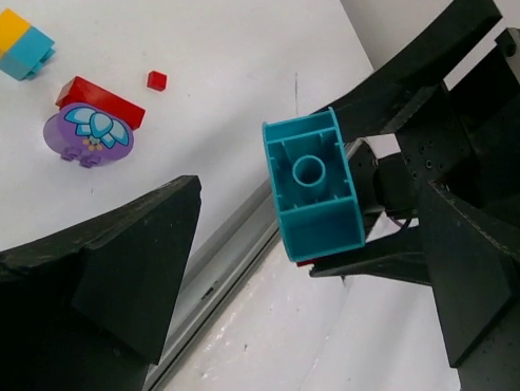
Say the red lego located at x=80, y=90 is blown rightward. Does it drift toward the middle or the edge of the image? Format: JSON
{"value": "the middle"}
If the camera image were accidentally flipped horizontally once, which side of the gripper would the red lego located at x=80, y=90 be on, left or right? Format: JSON
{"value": "right"}
